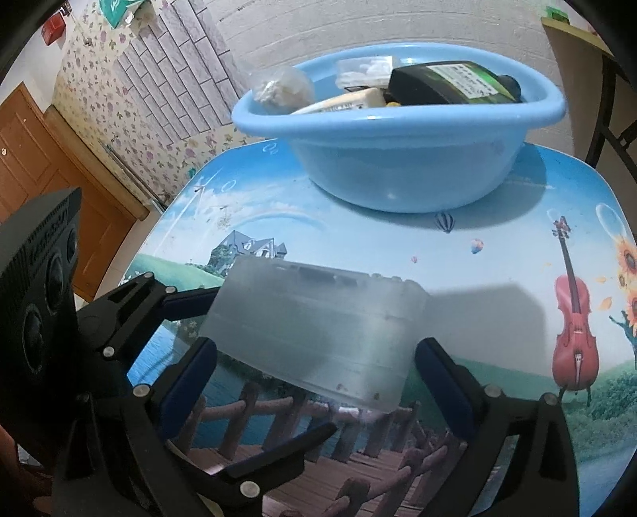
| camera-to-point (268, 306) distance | 12.8 centimeters |
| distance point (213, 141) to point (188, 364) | 108.6 centimeters |
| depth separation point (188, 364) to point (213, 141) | 81.9 centimeters |
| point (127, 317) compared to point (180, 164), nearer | point (127, 317) |
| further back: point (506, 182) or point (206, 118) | point (206, 118) |
